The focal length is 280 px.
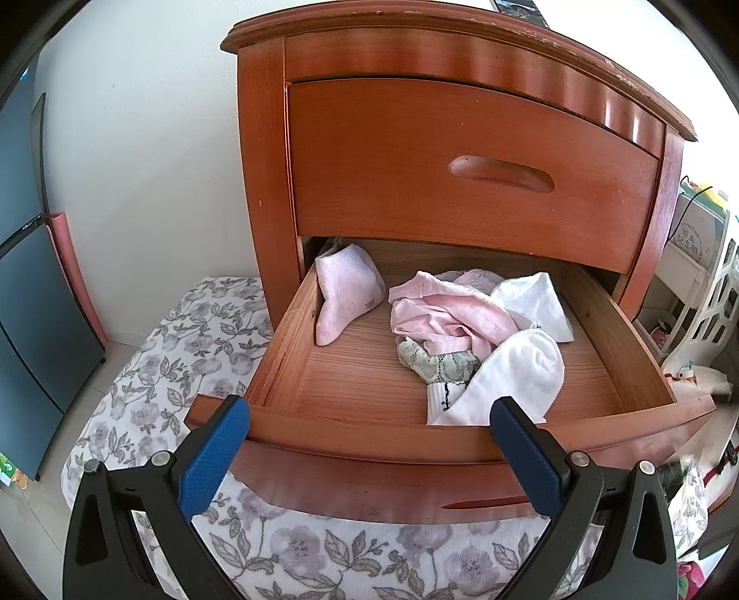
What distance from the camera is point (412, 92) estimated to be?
0.171 meters

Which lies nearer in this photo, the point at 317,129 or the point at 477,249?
the point at 317,129

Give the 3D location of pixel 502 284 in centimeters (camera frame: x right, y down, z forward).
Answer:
(13.6, -3.3, 26.2)

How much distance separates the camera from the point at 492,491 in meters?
0.124

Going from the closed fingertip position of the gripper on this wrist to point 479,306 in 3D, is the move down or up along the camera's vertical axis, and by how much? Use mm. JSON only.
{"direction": "up", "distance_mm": 44}

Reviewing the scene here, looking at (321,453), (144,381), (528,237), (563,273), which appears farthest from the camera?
(144,381)

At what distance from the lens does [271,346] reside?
192 mm

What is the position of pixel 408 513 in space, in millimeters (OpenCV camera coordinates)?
(28, 137, 162)

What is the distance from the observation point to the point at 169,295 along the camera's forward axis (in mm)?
857

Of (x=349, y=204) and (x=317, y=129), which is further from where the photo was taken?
(x=349, y=204)

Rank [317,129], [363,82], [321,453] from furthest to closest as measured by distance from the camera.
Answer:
[317,129] → [363,82] → [321,453]

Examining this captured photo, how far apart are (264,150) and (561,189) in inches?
10.69

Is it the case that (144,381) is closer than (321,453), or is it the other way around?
(321,453)

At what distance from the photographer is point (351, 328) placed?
0.306 meters

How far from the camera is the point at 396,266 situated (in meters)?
0.391

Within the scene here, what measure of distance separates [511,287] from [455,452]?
0.214m

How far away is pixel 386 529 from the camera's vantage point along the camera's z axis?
0.905 ft

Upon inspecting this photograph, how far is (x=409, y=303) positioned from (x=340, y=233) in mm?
93

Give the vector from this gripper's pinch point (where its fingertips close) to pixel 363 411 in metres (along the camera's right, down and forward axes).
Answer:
(-0.003, 0.044, 0.096)

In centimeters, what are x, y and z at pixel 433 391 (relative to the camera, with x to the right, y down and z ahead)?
(5.3, 6.0, 21.8)

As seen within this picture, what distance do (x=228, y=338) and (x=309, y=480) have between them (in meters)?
0.496

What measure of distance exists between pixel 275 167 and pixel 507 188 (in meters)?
0.206

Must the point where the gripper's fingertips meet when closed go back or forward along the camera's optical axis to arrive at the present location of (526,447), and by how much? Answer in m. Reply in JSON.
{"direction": "back", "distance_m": 0.057}

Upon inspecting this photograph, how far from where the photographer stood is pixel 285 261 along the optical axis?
0.275m

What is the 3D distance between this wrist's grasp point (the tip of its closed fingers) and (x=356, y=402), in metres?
0.111

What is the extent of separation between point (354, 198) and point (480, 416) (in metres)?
0.212

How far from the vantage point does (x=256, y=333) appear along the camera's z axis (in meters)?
0.560
